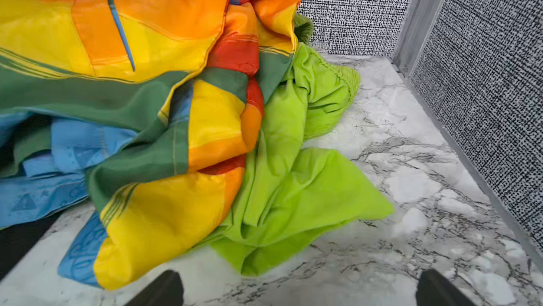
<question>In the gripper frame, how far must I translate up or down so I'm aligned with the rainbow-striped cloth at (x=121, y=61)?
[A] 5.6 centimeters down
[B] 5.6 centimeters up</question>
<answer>B</answer>
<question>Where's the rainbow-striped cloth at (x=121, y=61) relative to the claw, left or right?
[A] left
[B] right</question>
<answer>A</answer>
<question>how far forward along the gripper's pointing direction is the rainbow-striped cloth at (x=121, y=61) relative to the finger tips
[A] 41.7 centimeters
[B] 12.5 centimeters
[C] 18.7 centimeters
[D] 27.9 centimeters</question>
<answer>B</answer>
